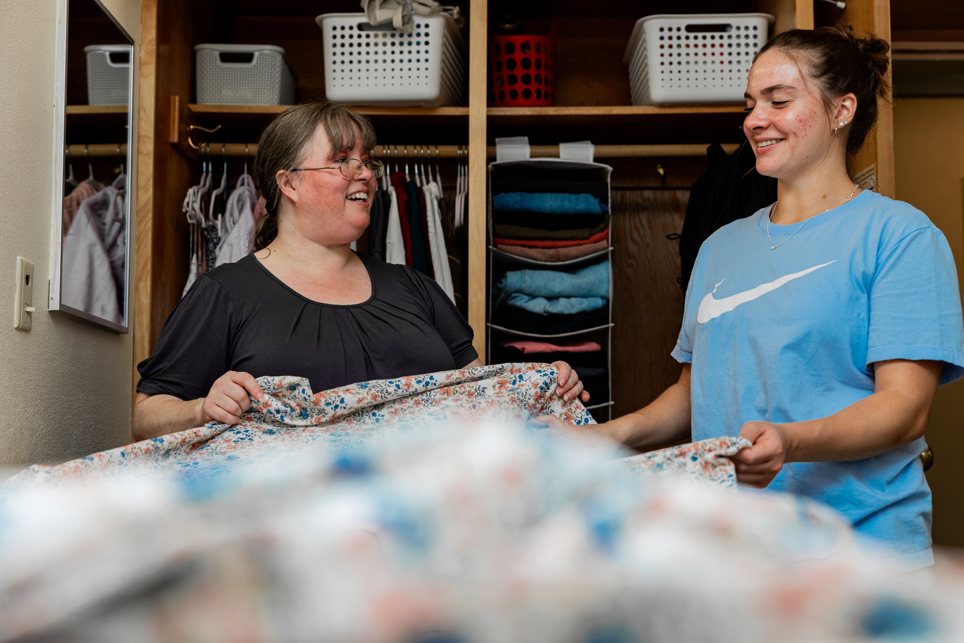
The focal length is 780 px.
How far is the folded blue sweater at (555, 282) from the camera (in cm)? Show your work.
Opposite edges: (502, 279), (609, 279)
True size ≈ 30.1 cm
Size in pixels = 609 - 502 = 107 px
Depth = focal length · true size / size in pixels = 780 · 30.1 / 107 = 219.4 cm
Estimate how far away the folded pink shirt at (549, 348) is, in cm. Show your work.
Opposite edges: (501, 345), (600, 345)
True size ≈ 27.7 cm
Size in pixels = 600 - 501 = 99 px
Depth = focal length · true size / size in pixels = 780 · 27.7 / 99 = 218.2 cm
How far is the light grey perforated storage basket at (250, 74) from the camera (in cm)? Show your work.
Opposite edges: (195, 78), (294, 79)
True size ≈ 28.6 cm
Size in pixels = √((294 - 195)² + (79 - 78)²) = 99 px
Depth = focal length · true size / size in pixels = 780 · 28.6 / 99 = 225.3 cm
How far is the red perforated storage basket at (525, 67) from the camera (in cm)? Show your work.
Opposite edges: (555, 18), (491, 104)
True size ≈ 31.1 cm
Size in pixels = √((555 - 491)² + (104 - 18)²) = 107 px
Depth = focal length · true size / size in pixels = 780 · 31.1 / 107 = 226.7 cm
